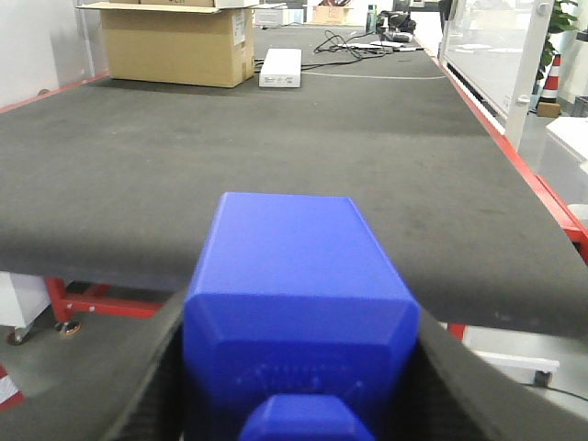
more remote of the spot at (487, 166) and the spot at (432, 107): spot at (432, 107)
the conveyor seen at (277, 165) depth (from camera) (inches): 35.5
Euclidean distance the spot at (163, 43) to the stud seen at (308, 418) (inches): 62.2
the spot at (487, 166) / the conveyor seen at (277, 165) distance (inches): 16.5
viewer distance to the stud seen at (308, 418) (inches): 3.0
